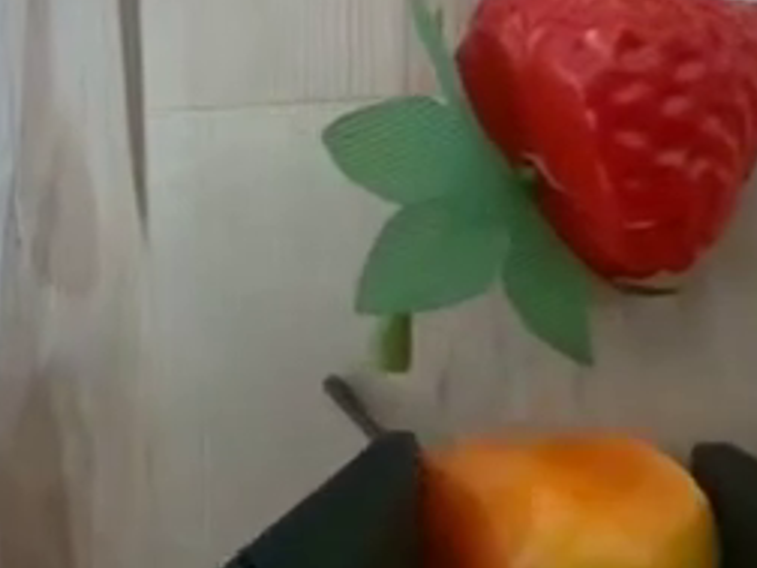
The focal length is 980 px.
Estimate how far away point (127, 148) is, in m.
0.12
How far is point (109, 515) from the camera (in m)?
0.12
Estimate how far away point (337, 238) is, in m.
0.11
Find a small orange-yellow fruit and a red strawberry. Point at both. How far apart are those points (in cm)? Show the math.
Small orange-yellow fruit: pixel (569, 545), depth ≈ 8.5 cm
Red strawberry: pixel (629, 70), depth ≈ 8.2 cm
Offset in the image plane ≈ 4.1 cm
Depth offset = 8.5 - 8.2 = 0.3 cm
Total distance = √(offset in the image plane² + depth offset²) = √(4.1² + 0.3²) = 4.1 cm
